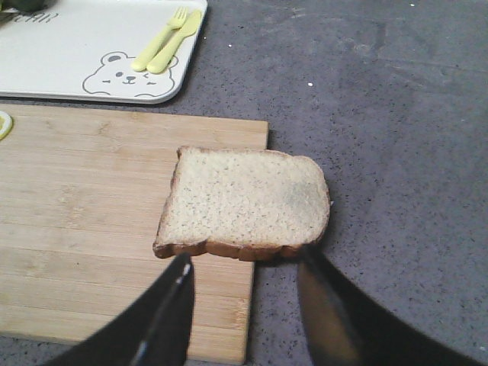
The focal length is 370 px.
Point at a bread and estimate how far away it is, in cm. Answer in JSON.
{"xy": [246, 205], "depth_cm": 31.2}
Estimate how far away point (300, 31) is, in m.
0.559
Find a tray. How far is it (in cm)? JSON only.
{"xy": [72, 49], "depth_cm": 53.1}
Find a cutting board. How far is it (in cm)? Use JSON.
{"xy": [85, 173], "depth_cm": 36.0}
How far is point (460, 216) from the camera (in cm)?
34.0
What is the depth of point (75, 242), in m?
0.312
